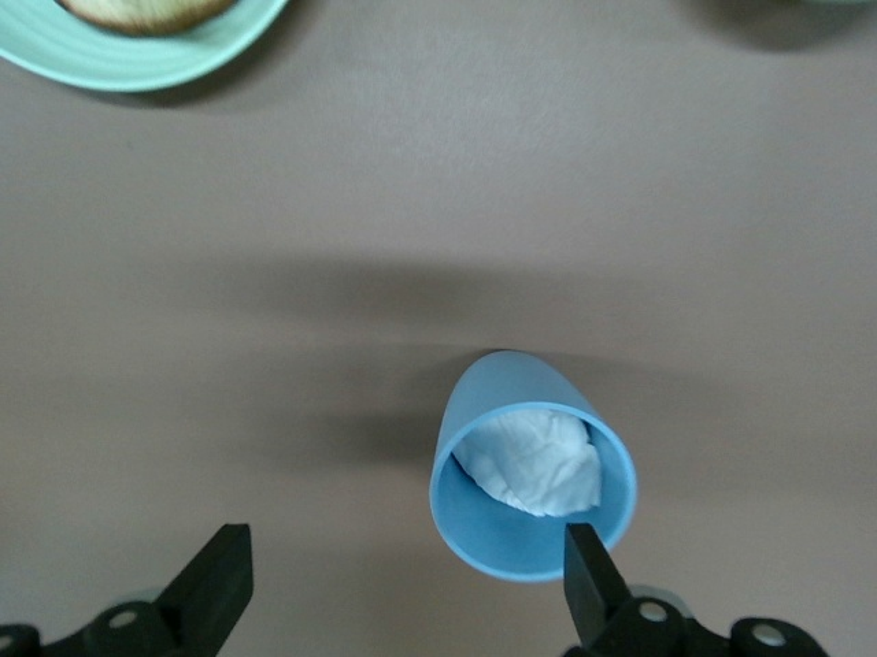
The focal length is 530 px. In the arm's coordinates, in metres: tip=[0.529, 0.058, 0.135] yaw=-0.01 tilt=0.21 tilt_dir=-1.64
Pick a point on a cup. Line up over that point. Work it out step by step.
Cup: at (528, 467)
Where the gripper would land: (426, 372)
Gap right in the picture ~ 0.048 m
Gap up in the picture ~ -0.025 m
Picture right, in the arm's axes = (cos(yaw), sin(yaw)) = (cos(-0.01), sin(-0.01)) = (1.000, -0.010)
Picture up, in the arm's axes = (-sin(yaw), cos(yaw)) = (0.010, 1.000)
Move = gap right * picture right + gap up * picture up = 0.048 * (1.000, -0.010) + (-0.025) * (0.010, 1.000) = (0.048, -0.025) m
Target = tip + move = (0.529, 0.058) + (0.048, -0.025) = (0.577, 0.033) m
Distance to move = sqrt(0.048**2 + (-0.025)**2) = 0.054 m
Lined up before the move (within 0.02 m)? 0.054 >= 0.02, so no
